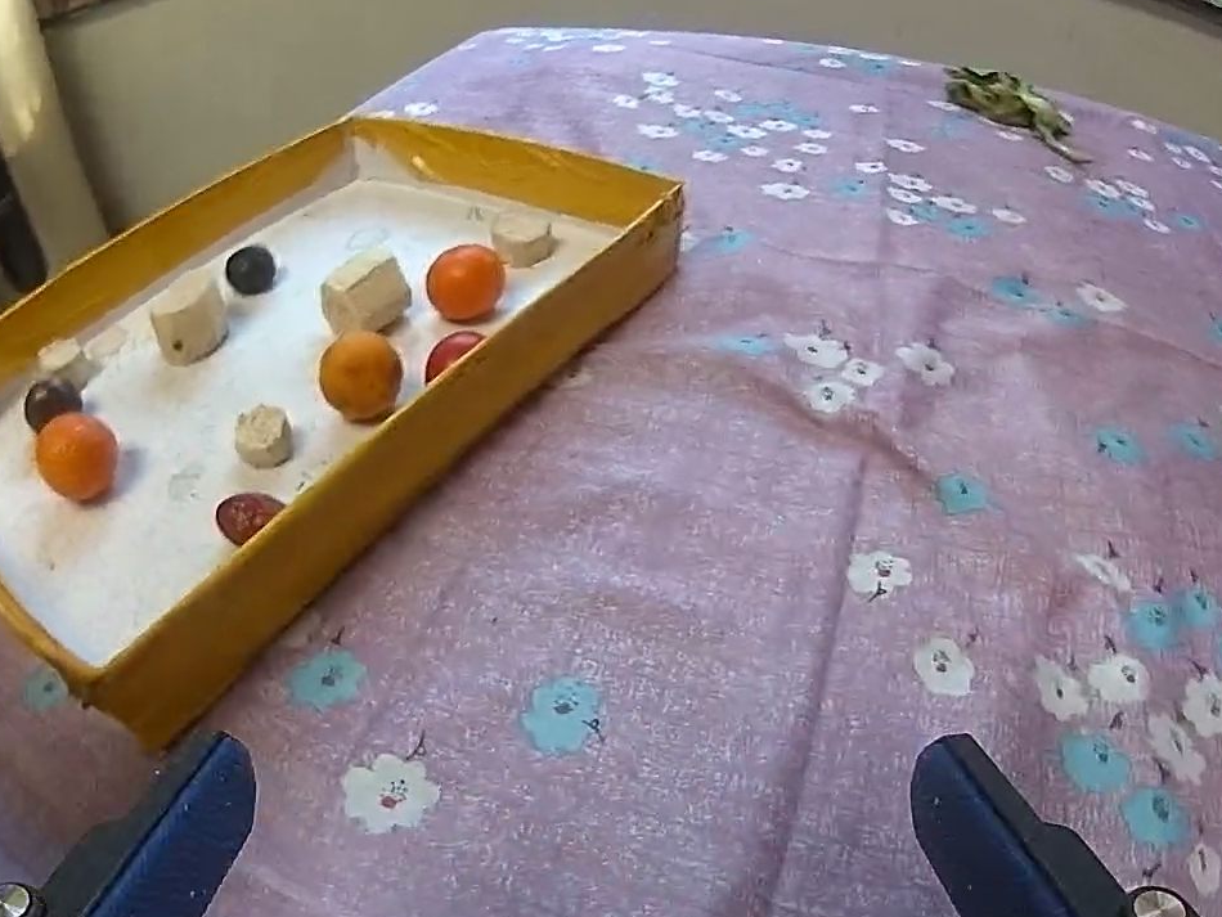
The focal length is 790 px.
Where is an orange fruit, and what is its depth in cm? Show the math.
Location: (356, 372)
Edges: (360, 332), (360, 419)
Size in the image = 419 − 332 = 87 px
Real size ≈ 3.2 cm
Distance = focal length × real size ÷ size in the image = 790 × 3.2 ÷ 87 = 29.1 cm
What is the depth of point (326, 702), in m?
0.214
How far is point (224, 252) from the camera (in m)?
0.394
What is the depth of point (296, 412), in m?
0.299
